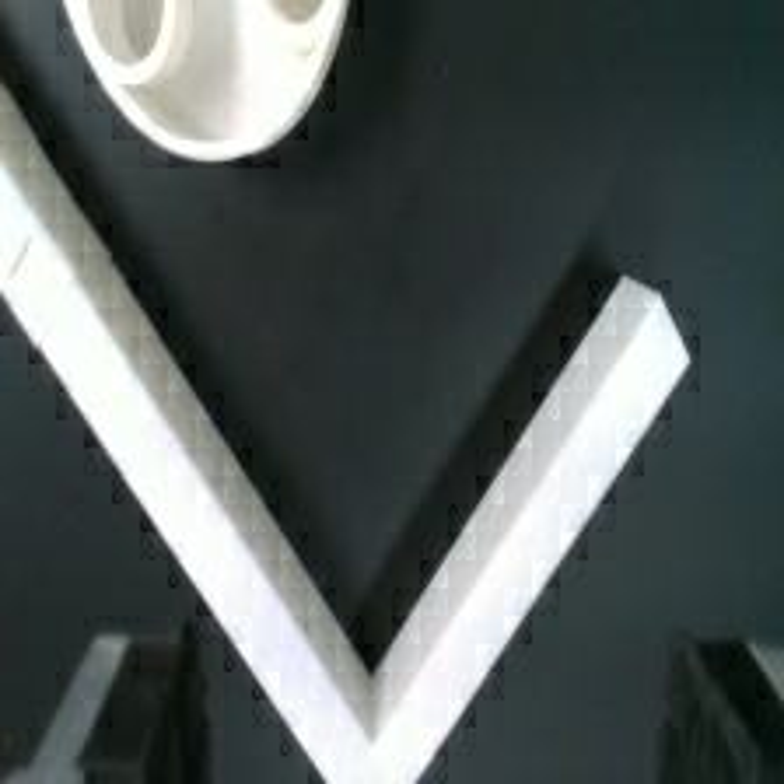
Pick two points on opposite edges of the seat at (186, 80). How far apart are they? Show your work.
Physical size ≈ 7.5 cm
Edge pixels: (99, 80), (323, 80)
Size in the image = 323 − 99 = 224 px
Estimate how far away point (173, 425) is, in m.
0.21
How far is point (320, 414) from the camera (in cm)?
23.8
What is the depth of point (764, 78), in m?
0.23
